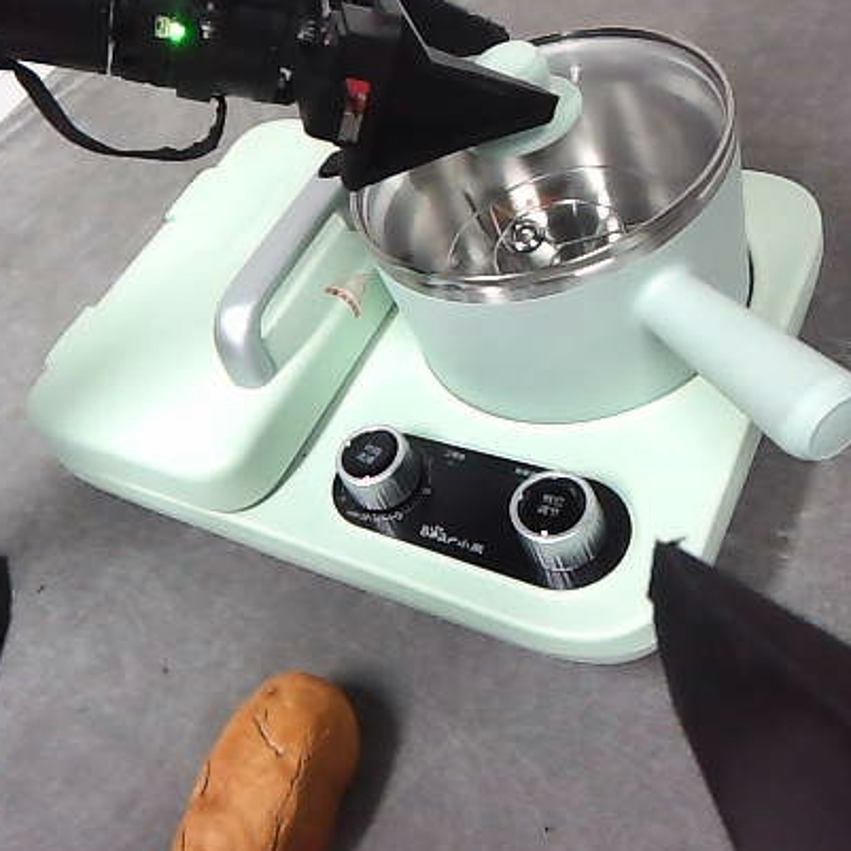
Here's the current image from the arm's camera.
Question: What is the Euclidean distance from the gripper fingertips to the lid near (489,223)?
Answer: 312 mm

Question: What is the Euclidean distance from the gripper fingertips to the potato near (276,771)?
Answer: 277 mm

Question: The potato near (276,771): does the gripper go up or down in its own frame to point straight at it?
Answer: down

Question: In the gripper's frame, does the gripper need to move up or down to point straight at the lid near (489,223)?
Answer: down

